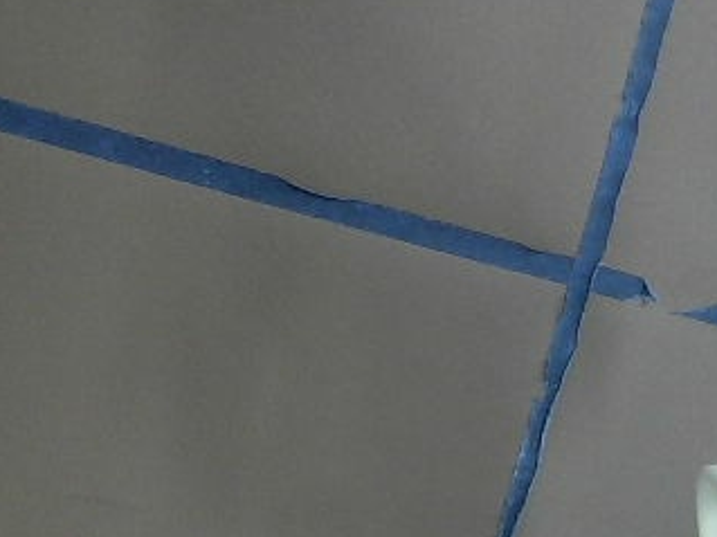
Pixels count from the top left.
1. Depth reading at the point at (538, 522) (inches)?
About 14.7 inches
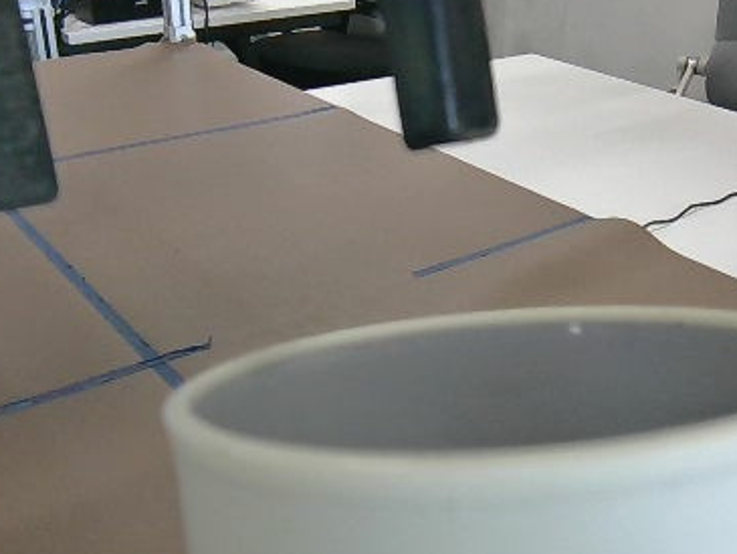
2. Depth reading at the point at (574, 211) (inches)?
About 32.1 inches
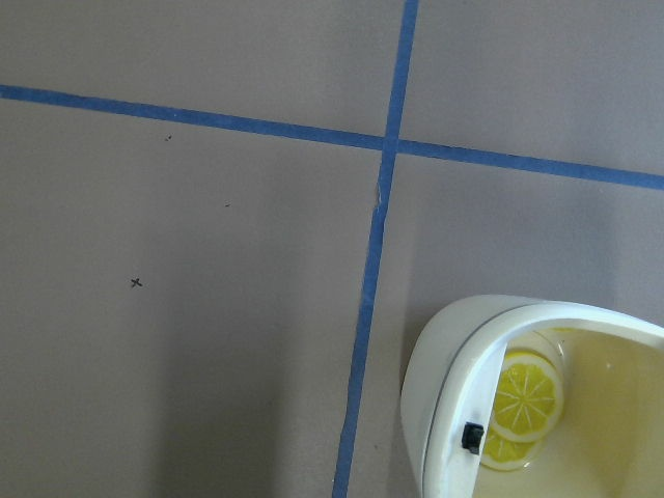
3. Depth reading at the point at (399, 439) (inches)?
About 13.4 inches
